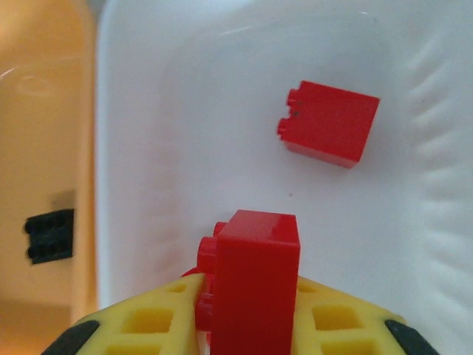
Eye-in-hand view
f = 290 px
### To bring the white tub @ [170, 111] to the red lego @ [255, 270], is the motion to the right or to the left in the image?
right

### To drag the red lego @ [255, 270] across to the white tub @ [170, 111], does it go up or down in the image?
up

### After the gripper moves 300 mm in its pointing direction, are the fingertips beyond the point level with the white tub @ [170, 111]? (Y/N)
Y

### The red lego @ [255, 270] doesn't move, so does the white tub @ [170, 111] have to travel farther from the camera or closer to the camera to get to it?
closer

